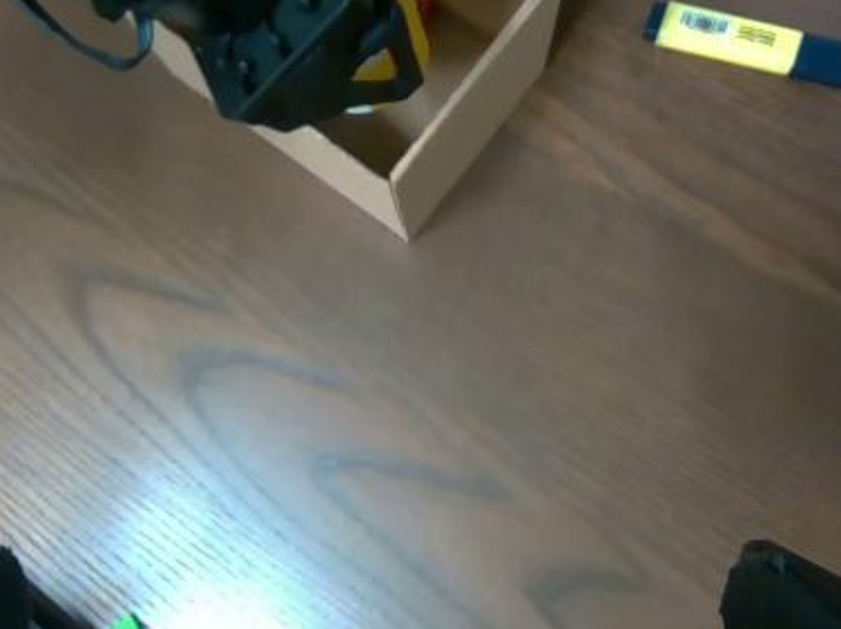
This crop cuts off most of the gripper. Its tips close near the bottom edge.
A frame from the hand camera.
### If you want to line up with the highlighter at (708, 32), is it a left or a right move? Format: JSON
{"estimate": "right"}

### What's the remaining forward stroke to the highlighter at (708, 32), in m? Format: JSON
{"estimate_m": 0.374}

